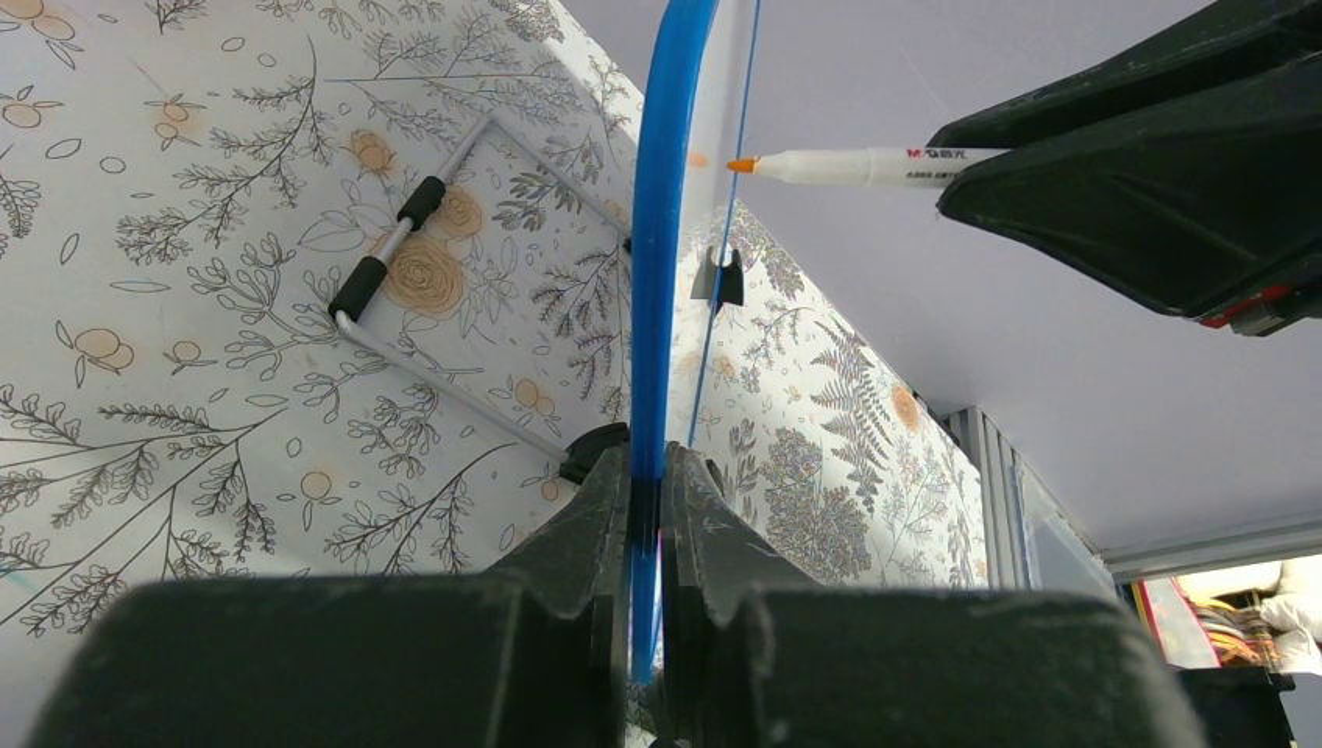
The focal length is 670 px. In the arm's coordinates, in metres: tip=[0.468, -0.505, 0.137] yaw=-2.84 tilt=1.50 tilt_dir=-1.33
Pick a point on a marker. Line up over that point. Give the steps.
Marker: pixel (906, 167)
Spot straight below the gripper: (419, 585)
Error right in the image ≈ 0.030 m
Error up in the image ≈ 0.071 m
Image right, in the arm's axes = (cos(yaw), sin(yaw)) = (cos(-2.84), sin(-2.84)) = (-0.955, -0.297)
Image up, in the arm's axes = (-sin(yaw), cos(yaw)) = (0.297, -0.955)
Move = error right * image right + error up * image up = 0.030 * (-0.955, -0.297) + 0.071 * (0.297, -0.955) = (-0.008, -0.077) m
Target = tip + move = (0.468, -0.505) + (-0.008, -0.077) = (0.460, -0.582) m
Length of the move = sqrt((-0.008)^2 + (-0.077)^2) = 0.077 m
Lined up to begin with (within 0.02 m)? 0.077 >= 0.02, so no
